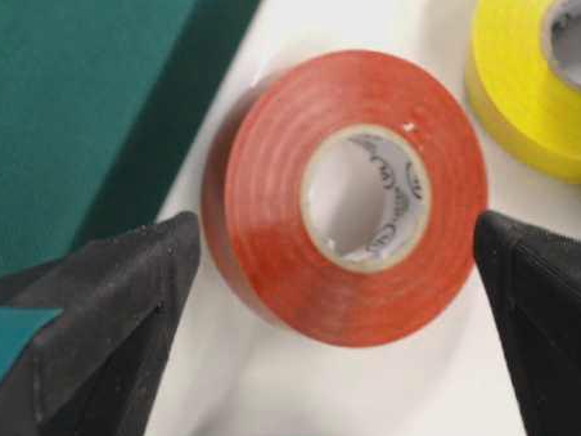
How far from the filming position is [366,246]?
8.76 inches

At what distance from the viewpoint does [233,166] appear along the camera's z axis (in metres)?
0.188

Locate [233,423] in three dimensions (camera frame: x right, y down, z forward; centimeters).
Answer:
(-1.5, 5.6, 22.3)

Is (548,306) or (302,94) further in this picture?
(302,94)

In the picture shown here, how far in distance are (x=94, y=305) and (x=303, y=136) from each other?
8.9 centimetres

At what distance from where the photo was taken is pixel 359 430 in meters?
0.220

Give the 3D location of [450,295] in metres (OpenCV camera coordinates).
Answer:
(0.041, 0.020, 0.207)

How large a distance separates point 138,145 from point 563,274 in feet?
0.527

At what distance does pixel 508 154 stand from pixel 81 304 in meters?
0.155

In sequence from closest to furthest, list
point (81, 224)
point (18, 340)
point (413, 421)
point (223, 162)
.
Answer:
point (18, 340), point (223, 162), point (413, 421), point (81, 224)

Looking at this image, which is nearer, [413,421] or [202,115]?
[413,421]

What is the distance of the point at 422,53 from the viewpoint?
244mm

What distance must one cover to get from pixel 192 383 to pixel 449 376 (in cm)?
7.0

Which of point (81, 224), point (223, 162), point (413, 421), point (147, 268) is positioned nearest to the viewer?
point (147, 268)

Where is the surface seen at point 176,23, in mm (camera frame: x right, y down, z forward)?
(-36, -61, 257)

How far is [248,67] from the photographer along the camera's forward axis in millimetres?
208

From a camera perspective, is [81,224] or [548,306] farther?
[81,224]

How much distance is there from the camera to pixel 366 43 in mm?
244

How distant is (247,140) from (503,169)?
0.276ft

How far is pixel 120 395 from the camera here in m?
0.135

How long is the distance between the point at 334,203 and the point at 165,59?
7.3 centimetres

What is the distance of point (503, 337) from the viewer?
14.4 centimetres

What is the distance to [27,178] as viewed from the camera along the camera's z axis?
0.248 meters
